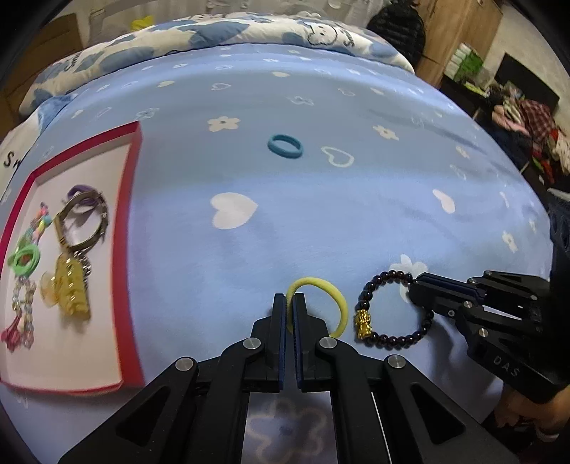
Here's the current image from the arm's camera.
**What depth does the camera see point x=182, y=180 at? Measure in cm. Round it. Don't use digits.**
eighteen centimetres

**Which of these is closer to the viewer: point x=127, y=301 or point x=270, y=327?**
point x=270, y=327

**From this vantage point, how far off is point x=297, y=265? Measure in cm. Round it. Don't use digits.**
fifteen centimetres

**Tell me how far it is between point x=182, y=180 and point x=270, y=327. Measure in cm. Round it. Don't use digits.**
sixteen centimetres

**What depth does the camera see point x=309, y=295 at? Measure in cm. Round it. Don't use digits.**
fourteen centimetres

